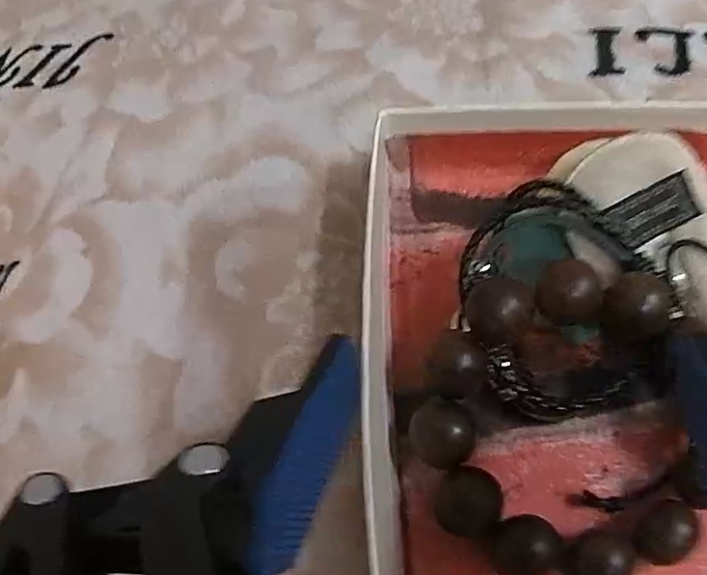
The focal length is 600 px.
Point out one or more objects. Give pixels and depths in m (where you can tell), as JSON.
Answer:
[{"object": "wooden bead bracelet", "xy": [517, 440]}, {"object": "teal stone", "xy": [542, 246], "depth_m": 0.166}, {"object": "shallow white box", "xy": [377, 348], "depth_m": 0.169}, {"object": "black braided cord", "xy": [563, 407]}]

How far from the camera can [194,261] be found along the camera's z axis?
23.2 cm

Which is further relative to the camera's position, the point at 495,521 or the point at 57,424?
the point at 57,424

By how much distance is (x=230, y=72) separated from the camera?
306mm

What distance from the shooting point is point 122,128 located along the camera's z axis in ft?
0.95

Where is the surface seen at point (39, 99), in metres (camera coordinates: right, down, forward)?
(-0.205, -0.103, 0.324)

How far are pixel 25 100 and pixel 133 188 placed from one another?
0.474 feet

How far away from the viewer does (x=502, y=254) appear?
6.68 inches

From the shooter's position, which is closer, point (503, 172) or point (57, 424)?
point (57, 424)

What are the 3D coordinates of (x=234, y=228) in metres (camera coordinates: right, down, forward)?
(-0.048, -0.022, 0.238)

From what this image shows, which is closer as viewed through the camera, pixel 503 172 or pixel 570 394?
pixel 570 394

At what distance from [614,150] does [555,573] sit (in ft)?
0.42

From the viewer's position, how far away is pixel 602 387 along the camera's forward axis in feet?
0.56

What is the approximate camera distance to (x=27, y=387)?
0.21 metres

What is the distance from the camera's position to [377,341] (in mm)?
171

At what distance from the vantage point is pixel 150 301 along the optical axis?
0.736 feet

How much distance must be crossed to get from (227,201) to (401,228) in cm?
7.8

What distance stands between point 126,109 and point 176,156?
6.2cm
